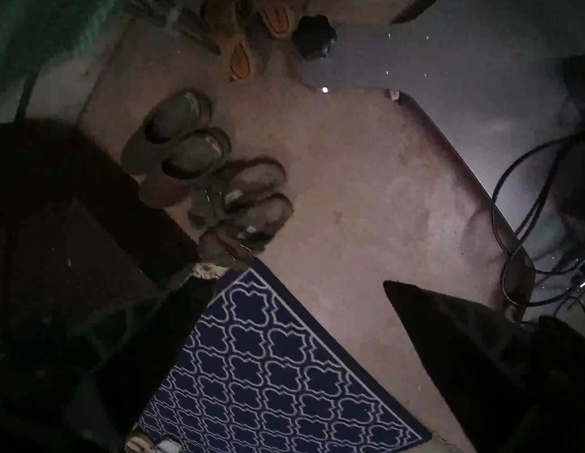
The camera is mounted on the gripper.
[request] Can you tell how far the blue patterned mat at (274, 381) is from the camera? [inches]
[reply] about 27.8 in
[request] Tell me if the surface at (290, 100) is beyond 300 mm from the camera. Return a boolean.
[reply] true
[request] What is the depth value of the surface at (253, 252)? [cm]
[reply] about 55.5 cm
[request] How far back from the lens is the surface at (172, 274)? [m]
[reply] about 0.541 m
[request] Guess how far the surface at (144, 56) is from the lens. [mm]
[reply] about 553 mm
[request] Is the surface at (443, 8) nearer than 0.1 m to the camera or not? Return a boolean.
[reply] false
